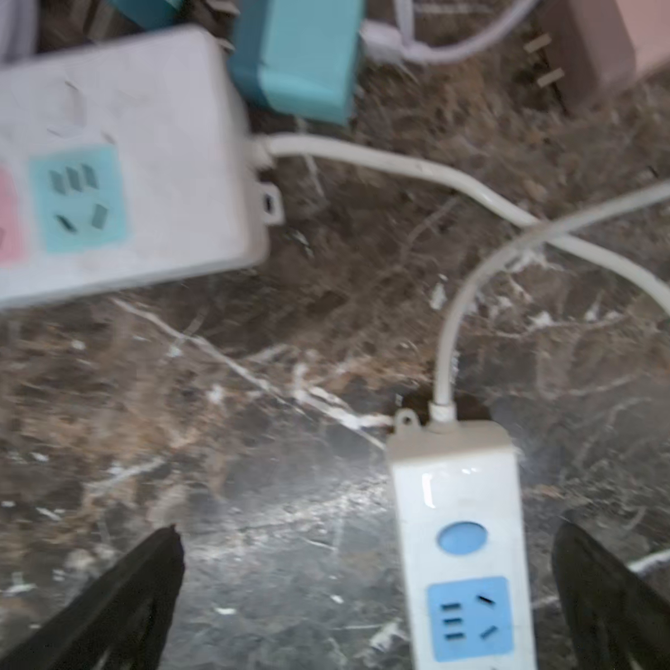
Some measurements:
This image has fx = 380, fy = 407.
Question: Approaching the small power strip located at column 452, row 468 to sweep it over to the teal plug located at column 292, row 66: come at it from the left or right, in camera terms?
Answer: Right.

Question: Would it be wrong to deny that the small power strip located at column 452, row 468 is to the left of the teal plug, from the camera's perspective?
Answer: No.

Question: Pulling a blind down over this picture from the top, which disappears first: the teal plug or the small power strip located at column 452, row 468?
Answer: The teal plug.

